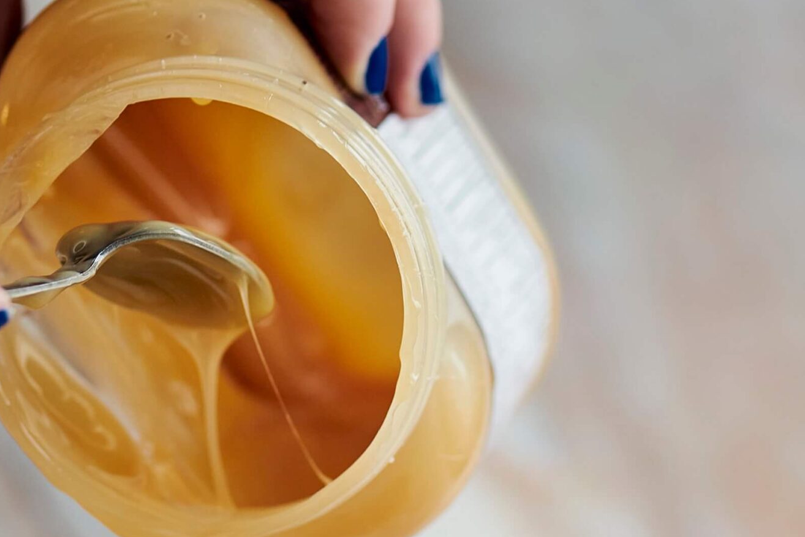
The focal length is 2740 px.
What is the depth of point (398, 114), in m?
0.544
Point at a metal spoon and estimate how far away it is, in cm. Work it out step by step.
Position in the image: (155, 274)
Opposite edges: (4, 287), (271, 287)
Size in pixels = 271 - 4 = 267 px
Real size ~ 5.1 cm
Depth = focal length * real size / size in pixels = 2740 * 5.1 / 267 = 52.3 cm
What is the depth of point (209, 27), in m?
0.513
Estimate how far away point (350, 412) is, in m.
0.533
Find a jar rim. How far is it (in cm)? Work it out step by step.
Position in the image: (349, 159)
Opposite edges: (95, 89), (419, 409)
Size in pixels = sqrt((419 - 95)**2 + (409 - 89)**2) = 455 px
Real size ~ 8.4 cm
Depth = focal length * real size / size in pixels = 2740 * 8.4 / 455 = 50.6 cm
